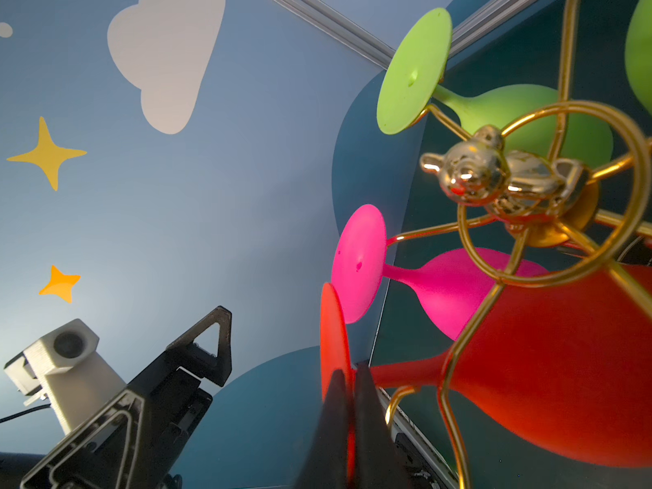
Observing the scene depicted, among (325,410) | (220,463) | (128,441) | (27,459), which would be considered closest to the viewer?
(325,410)

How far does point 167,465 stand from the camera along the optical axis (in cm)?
23.4

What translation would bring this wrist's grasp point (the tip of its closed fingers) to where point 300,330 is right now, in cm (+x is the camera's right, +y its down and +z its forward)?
(-6.4, 14.7, 58.4)

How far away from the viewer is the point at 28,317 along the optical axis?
1.683 feet

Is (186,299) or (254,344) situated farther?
(254,344)

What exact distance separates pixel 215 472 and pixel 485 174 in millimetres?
801

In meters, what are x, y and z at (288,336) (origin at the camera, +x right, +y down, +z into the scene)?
(-0.086, 0.201, 0.673)

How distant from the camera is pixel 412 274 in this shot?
207mm

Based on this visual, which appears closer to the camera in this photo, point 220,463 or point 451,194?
point 451,194

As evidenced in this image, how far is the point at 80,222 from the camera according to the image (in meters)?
0.518

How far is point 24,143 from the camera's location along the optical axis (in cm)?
48.0

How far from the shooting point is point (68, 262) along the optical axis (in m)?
0.520

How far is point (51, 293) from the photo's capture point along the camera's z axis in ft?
1.702

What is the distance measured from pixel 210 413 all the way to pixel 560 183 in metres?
0.729

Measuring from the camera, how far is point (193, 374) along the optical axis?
11.87 inches

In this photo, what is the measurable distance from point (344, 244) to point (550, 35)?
0.496 meters

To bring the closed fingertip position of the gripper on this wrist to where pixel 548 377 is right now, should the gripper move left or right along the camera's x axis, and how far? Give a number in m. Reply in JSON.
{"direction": "right", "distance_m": 0.075}

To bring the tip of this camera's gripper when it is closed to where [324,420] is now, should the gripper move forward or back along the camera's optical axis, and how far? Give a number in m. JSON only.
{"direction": "back", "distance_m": 0.023}

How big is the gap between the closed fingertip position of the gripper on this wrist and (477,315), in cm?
6.3

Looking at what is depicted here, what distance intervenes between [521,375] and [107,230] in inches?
25.28

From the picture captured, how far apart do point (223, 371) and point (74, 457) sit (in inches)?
4.65

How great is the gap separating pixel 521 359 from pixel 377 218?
0.325ft

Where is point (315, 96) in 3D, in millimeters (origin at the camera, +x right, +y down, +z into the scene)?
(-23, -326, 626)

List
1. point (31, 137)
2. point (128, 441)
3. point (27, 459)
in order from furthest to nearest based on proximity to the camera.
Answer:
point (31, 137)
point (27, 459)
point (128, 441)

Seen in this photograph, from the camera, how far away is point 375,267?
0.535 feet

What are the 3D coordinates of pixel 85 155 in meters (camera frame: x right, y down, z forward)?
(-0.424, -0.150, 0.507)

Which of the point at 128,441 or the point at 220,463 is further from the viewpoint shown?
the point at 220,463
